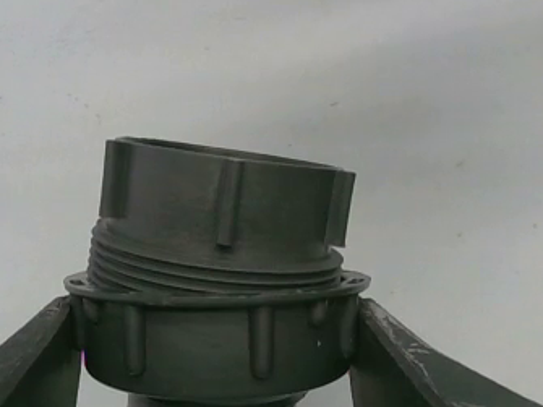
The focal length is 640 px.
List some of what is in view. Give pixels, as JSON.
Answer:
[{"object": "knurled ring nut", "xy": [221, 346]}]

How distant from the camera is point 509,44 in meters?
0.344

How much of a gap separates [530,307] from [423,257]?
5.1cm

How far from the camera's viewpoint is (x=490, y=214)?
0.298 m

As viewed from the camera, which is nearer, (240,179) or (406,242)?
(240,179)

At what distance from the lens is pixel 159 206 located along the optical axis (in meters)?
0.119

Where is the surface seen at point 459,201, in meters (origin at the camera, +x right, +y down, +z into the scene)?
(0.088, -0.001, 0.308)

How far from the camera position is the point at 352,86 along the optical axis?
37.0 cm

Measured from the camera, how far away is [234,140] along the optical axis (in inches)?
15.12

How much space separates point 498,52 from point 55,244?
286 mm

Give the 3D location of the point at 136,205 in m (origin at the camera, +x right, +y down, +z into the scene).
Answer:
(-0.026, 0.000, 0.121)

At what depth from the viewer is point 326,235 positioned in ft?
0.435

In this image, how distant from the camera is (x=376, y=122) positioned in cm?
35.0

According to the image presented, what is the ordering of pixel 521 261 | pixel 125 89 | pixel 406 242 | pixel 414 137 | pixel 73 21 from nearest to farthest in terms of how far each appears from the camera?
pixel 521 261
pixel 406 242
pixel 414 137
pixel 125 89
pixel 73 21

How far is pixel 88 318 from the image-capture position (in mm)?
124

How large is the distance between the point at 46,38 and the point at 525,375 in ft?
1.502

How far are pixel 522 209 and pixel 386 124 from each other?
87mm

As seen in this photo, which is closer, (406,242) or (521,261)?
(521,261)
